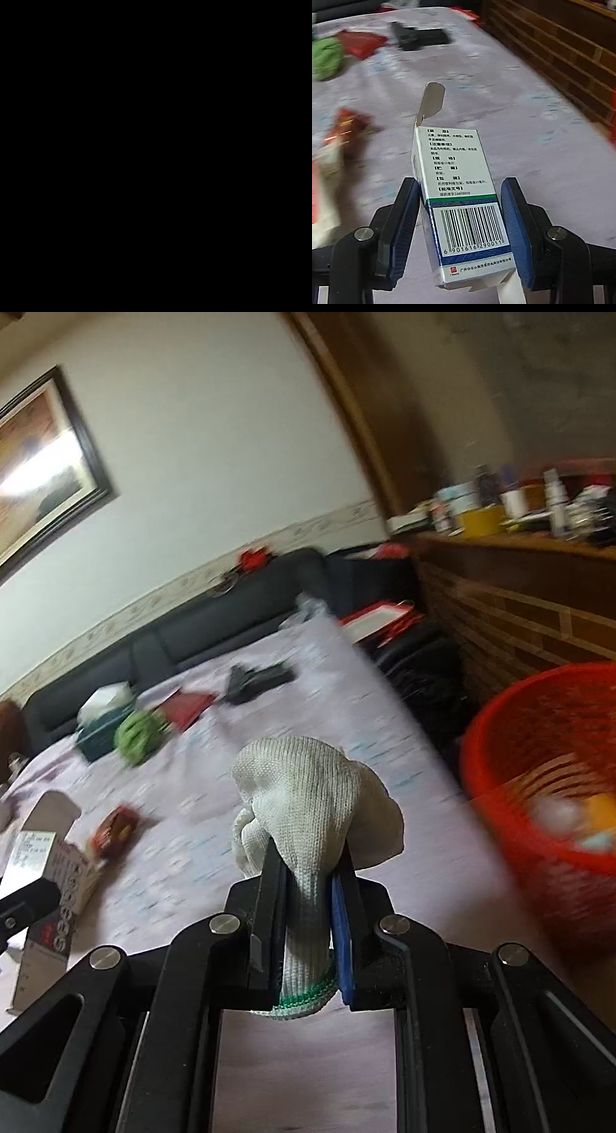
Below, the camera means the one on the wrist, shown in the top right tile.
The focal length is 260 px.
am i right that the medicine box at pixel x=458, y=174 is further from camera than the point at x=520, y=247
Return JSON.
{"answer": true}
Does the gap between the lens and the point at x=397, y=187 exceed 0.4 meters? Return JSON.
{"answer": false}
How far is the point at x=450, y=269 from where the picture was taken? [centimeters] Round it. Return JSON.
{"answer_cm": 9}
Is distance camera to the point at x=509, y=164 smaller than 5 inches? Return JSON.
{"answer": false}
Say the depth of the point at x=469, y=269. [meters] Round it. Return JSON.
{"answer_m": 0.09}
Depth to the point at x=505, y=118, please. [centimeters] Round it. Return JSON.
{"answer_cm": 34}
